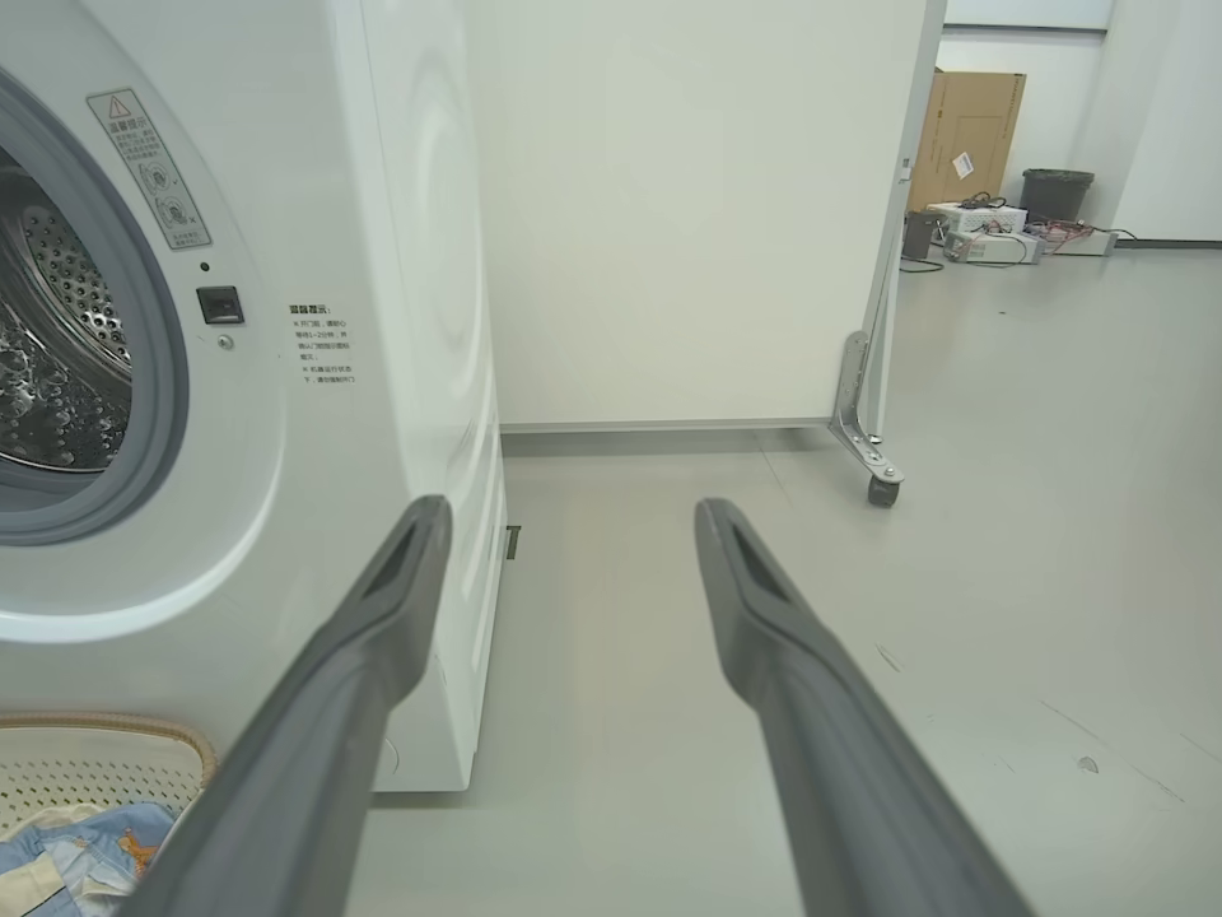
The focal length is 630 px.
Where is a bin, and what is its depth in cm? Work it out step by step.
Pixel: (1055, 192)
Edges: (1021, 194), (1084, 198)
Size in the image = sqrt((1084 - 1021)^2 + (198 - 194)^2) = 63 px
True size: about 24.7 cm
Depth = focal length * true size / size in the image = 630 * 24.7 / 63 = 247.0 cm
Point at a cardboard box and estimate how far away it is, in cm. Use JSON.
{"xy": [962, 126], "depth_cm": 255.9}
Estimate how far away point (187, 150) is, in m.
0.309
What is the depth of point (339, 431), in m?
0.370
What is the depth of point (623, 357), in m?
1.037
